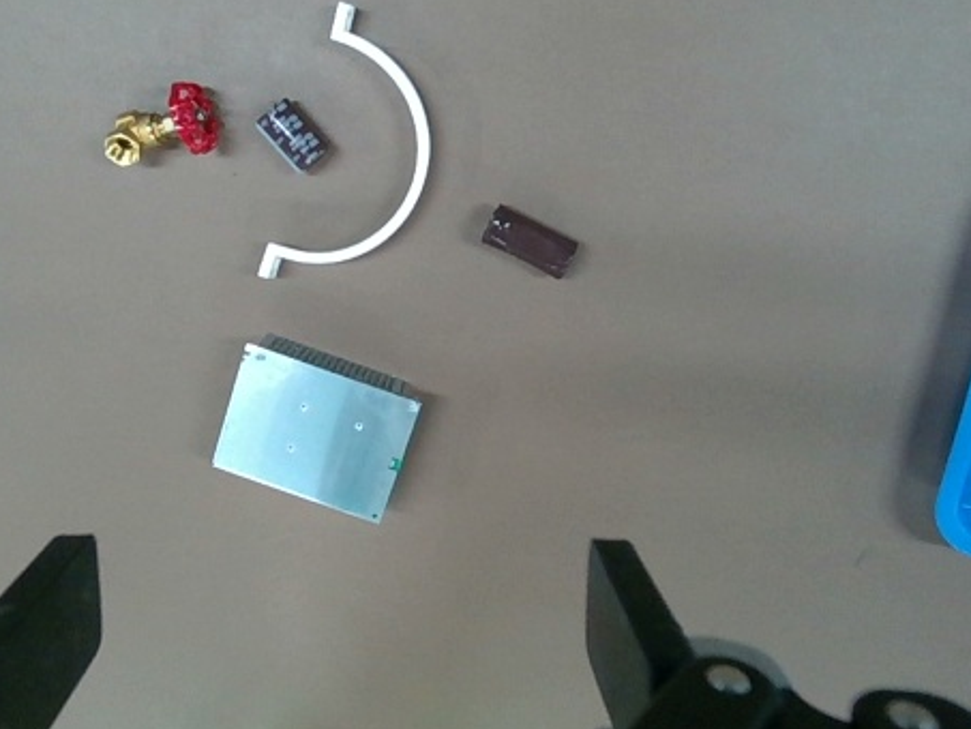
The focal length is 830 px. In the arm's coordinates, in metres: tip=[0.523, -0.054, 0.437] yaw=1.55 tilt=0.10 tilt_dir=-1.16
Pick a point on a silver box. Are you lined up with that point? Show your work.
Silver box: pixel (318, 429)
Going straight down, the gripper lands at: (439, 275)
Offset right in the image ≈ -0.087 m
Offset up in the image ≈ -0.106 m
Image right, in the arm's axes = (cos(yaw), sin(yaw)) = (cos(1.55), sin(1.55)) = (0.021, 1.000)
Image up, in the arm's axes = (-sin(yaw), cos(yaw)) = (-1.000, 0.021)
Move = offset right × image right + offset up × image up = -0.087 × (0.021, 1.000) + (-0.106) × (-1.000, 0.021) = (0.104, -0.089) m
Target = tip + move = (0.523, -0.054) + (0.104, -0.089) = (0.627, -0.143) m
Distance to move = √(0.104² + (-0.089)²) = 0.137 m
Lined up (within 0.02 m)? 0.137 ≥ 0.02, so no
